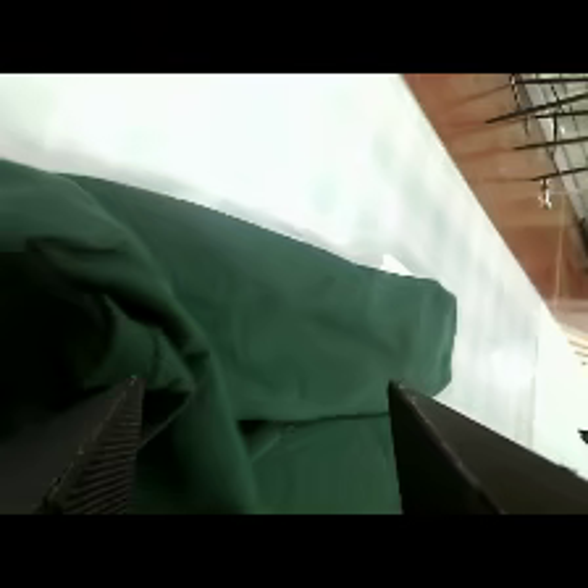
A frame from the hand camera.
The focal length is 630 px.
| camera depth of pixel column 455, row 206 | 68.2 cm |
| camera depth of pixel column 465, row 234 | 70.8 cm |
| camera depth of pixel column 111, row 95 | 29.6 cm |
